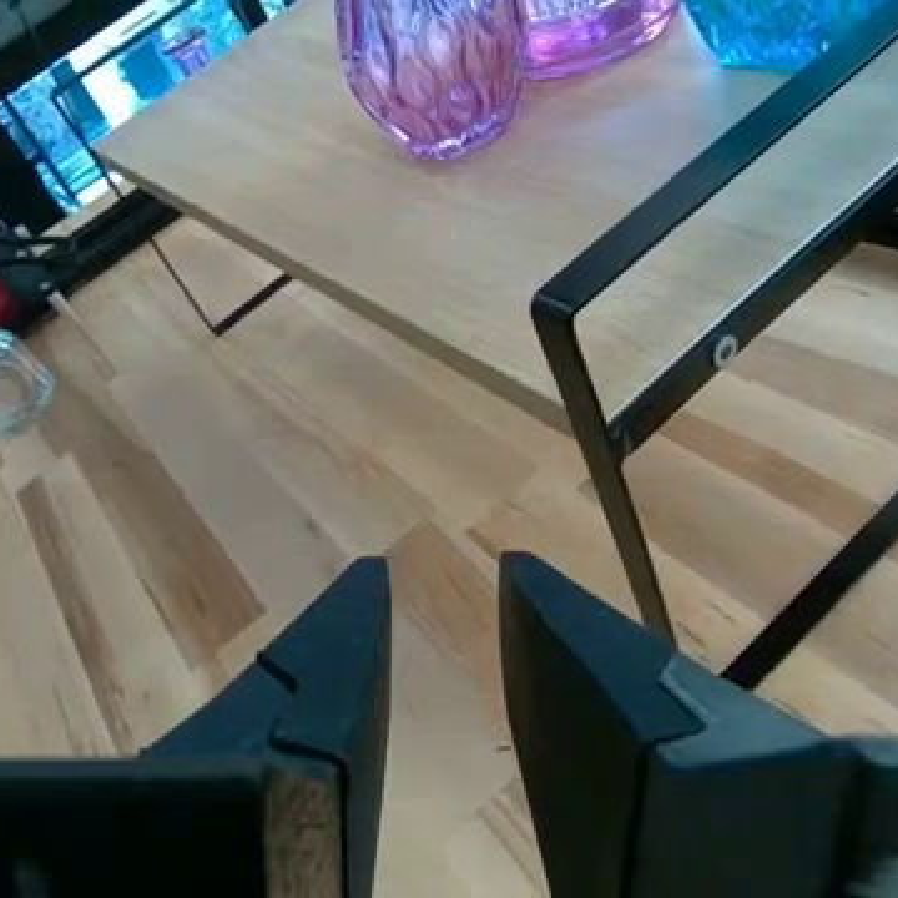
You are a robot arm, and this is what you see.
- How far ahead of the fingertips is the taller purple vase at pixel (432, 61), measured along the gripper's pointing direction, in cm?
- 17.4 centimetres.
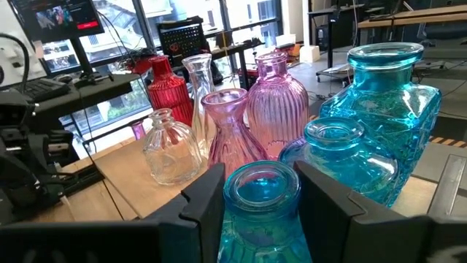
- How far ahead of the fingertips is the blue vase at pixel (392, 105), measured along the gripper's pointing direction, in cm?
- 5.8 centimetres.
